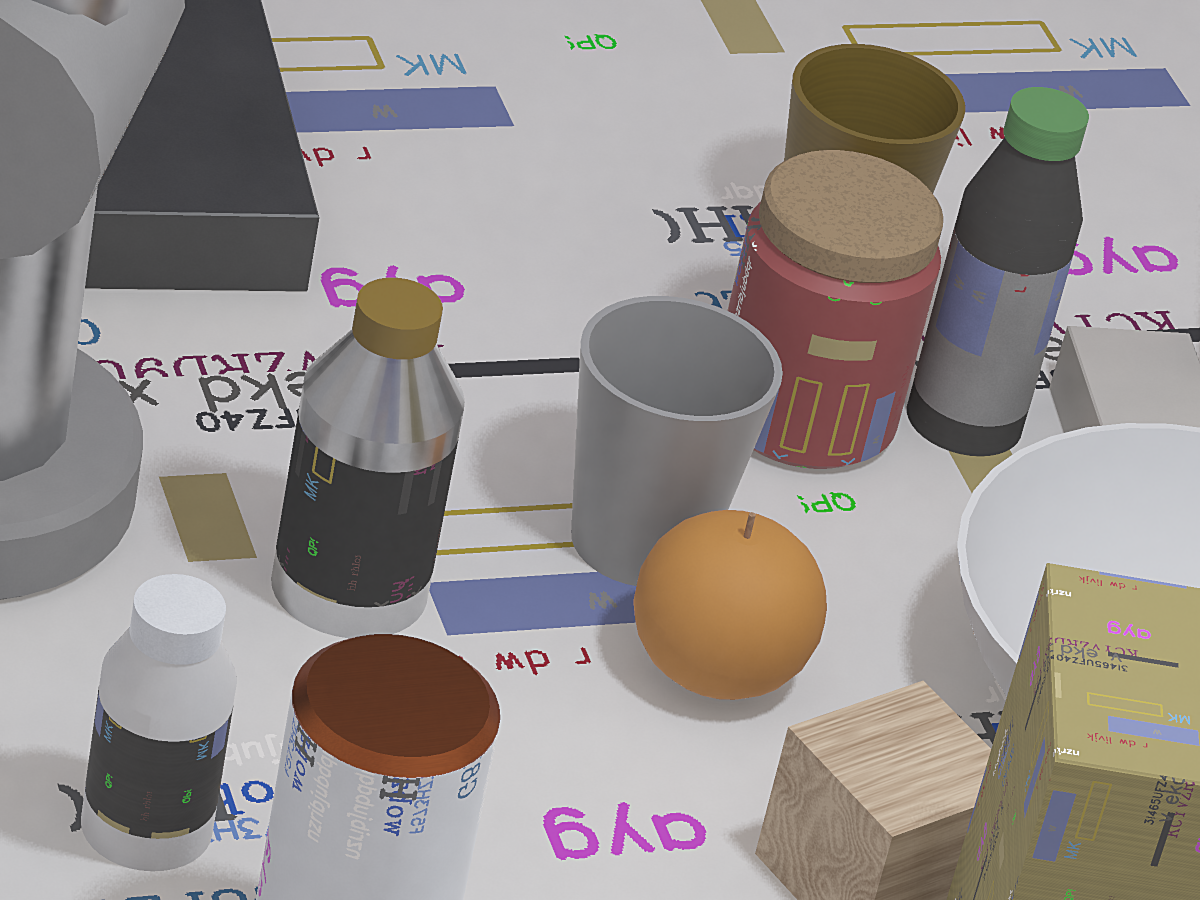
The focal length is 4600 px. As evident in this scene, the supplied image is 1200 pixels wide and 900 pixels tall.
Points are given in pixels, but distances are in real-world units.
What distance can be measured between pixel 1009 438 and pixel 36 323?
0.413m

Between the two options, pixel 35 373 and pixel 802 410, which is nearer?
pixel 35 373

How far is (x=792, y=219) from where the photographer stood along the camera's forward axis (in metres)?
1.715

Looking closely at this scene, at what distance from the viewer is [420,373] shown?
159.3 centimetres

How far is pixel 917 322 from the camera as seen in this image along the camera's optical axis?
1741 millimetres

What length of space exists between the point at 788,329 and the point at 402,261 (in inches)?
7.26

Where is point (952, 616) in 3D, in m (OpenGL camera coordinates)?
(0.131, -0.062, -1.715)

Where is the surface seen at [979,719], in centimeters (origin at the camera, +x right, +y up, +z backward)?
(13.8, -9.8, -167.0)

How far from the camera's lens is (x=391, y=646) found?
145.7 centimetres

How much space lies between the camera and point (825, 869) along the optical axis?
5.114 feet

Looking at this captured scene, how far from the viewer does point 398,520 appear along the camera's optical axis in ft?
5.300

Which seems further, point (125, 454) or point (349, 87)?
point (349, 87)

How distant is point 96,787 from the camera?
1525mm

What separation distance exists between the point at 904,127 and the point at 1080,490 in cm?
20.5

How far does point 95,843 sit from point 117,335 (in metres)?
0.287

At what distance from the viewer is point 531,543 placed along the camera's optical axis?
1706 millimetres
